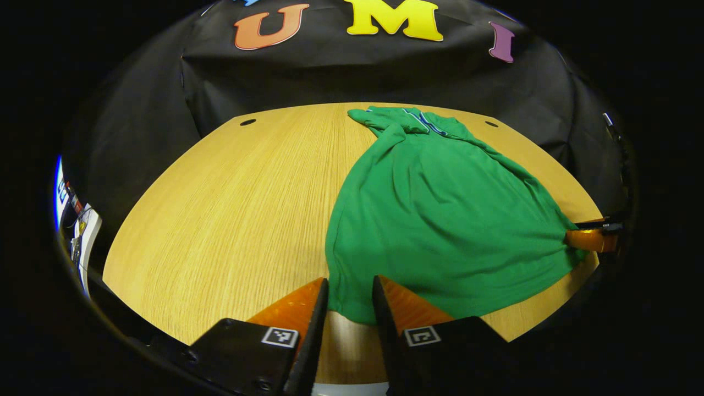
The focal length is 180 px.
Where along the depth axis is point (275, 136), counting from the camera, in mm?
341 millimetres
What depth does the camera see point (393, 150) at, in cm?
26.9 centimetres
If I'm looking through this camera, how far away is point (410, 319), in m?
0.075 metres
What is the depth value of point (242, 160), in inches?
10.8 inches
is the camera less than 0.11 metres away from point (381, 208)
no
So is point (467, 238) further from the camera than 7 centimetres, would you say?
yes
